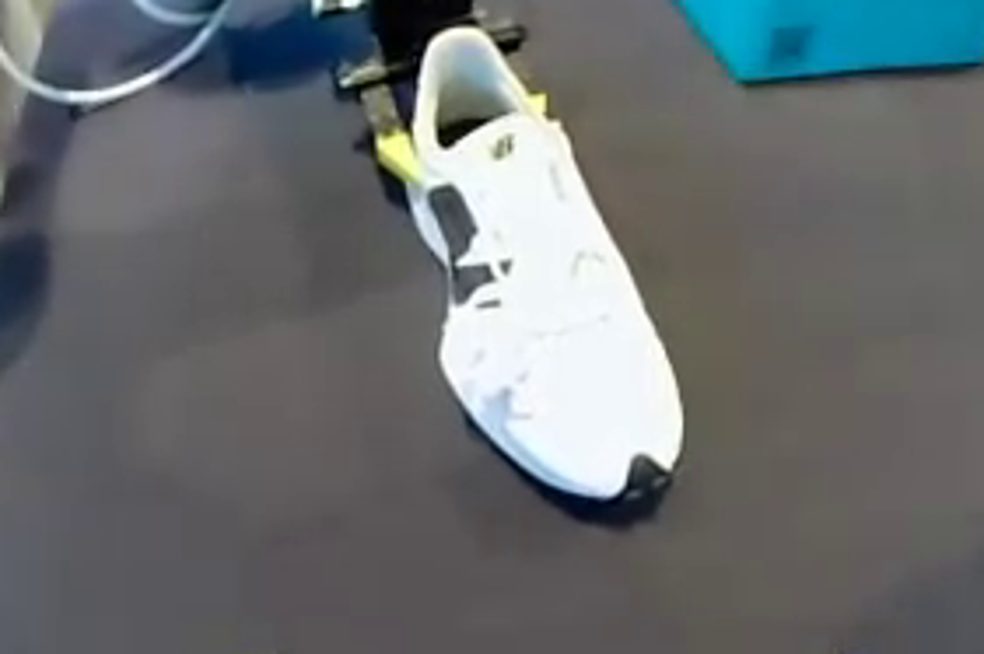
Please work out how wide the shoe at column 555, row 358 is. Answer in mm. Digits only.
94

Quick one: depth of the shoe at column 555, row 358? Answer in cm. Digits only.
36.0

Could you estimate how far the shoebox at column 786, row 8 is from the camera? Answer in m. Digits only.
0.490

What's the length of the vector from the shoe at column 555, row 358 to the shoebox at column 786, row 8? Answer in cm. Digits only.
35.9

